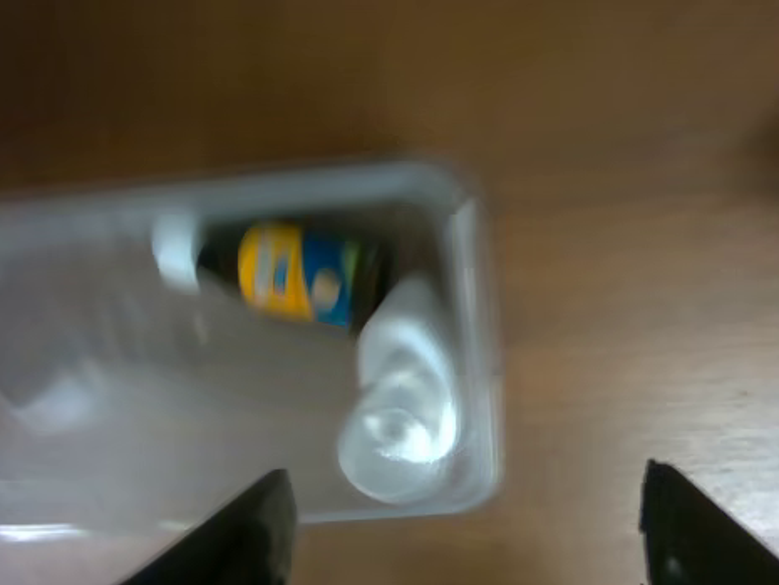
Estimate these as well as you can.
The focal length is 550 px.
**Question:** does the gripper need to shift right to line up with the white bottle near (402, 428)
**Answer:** No

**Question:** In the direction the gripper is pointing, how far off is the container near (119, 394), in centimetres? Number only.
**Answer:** 19.4

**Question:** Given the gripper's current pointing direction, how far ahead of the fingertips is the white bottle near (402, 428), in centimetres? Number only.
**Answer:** 6.1

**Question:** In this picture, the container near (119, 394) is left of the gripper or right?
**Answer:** left

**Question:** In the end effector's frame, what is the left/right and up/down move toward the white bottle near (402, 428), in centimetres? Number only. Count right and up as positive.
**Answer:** (-1.4, -3.2)

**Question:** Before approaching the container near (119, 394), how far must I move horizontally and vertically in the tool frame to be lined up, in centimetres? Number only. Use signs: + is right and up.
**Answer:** (-19.5, -11.3)

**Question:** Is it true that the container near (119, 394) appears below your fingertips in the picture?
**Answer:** No

